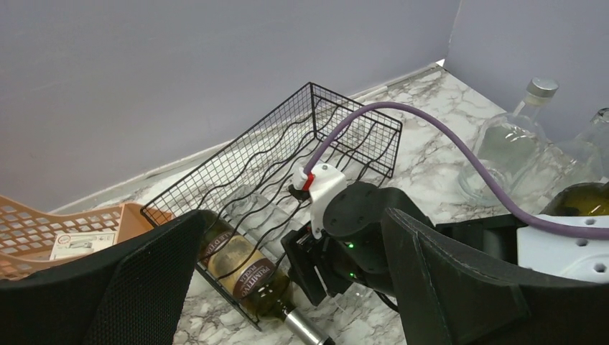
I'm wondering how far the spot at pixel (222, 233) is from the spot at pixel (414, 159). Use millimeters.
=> Roughly 411 mm
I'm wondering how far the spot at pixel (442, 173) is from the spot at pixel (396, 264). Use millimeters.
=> Roughly 544 mm
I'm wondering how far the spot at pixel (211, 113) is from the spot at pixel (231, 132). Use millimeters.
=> Roughly 72 mm
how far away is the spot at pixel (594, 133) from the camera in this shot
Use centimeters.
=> Roughly 37.7 cm
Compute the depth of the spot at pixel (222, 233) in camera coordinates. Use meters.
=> Roughly 0.468 m
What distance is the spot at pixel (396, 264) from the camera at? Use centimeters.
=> Roughly 12.9 cm
